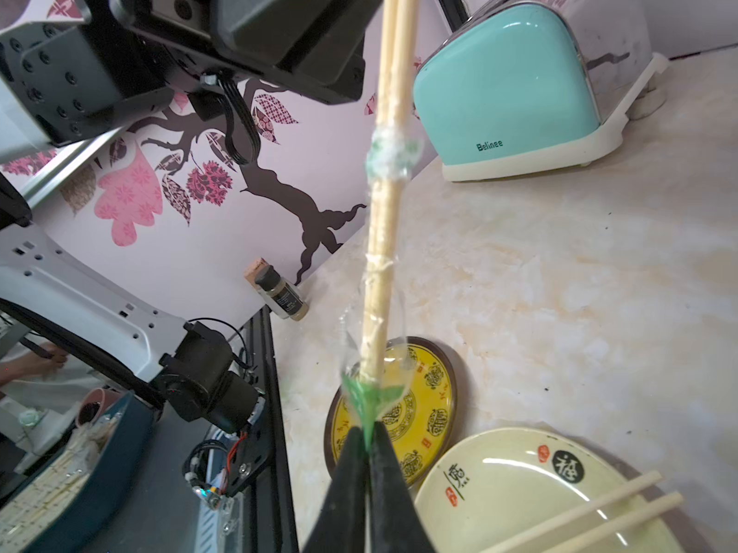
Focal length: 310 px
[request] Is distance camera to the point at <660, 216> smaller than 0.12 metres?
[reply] No.
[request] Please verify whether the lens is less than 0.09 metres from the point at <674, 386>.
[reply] No.
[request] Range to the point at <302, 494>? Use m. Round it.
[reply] 0.32
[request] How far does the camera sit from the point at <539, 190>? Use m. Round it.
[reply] 0.41
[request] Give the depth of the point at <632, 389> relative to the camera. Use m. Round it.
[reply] 0.21
